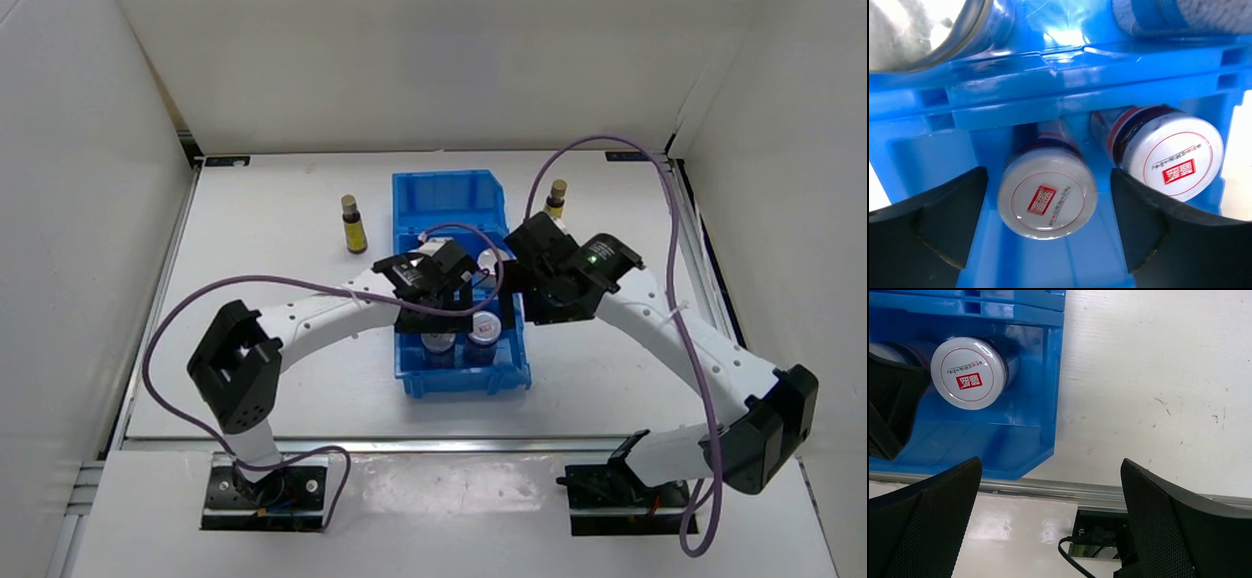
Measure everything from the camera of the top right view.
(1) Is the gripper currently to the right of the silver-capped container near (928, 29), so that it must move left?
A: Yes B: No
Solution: A
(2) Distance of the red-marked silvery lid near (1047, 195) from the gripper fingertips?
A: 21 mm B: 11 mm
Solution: A
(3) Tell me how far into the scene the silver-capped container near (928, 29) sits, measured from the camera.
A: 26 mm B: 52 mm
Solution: B
